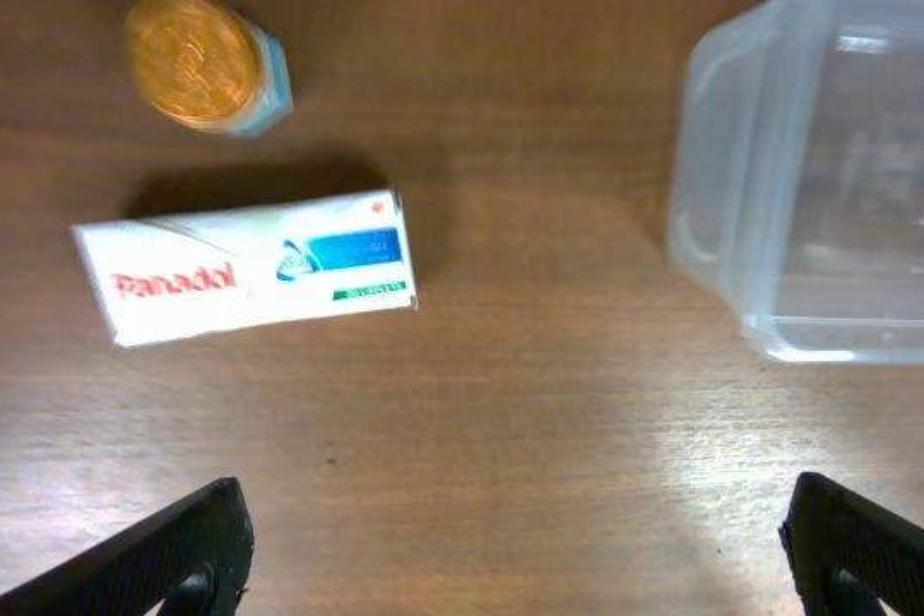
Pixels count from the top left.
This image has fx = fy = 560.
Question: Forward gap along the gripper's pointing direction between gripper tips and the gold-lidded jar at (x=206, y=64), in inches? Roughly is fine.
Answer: About 5in.

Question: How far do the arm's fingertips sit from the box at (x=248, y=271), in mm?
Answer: About 172mm.

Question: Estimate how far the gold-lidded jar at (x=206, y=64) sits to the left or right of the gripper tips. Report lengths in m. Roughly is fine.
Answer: Left by 0.10m.

